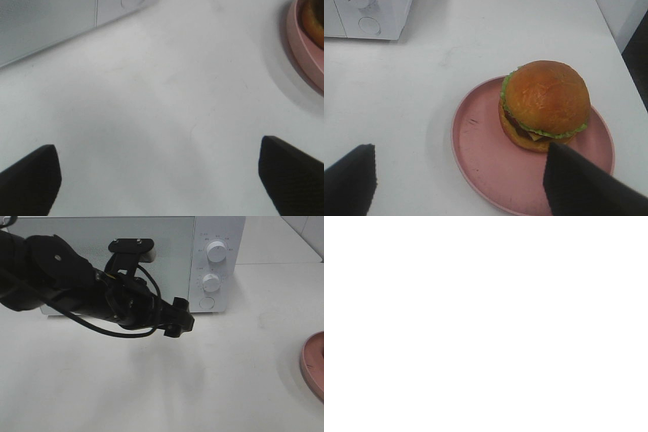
How far must I push the gripper forward so the fingertips line up with the pink plate at (479, 165)?
Close to 0.209 m.

left/right distance from the fingertips to the pink plate at (479, 165)
0.027 m right.

Question for the scene: gripper goes 0.3 m ahead in its facing direction — is the burger at (544, 106) still beyond it? (yes/no)
no

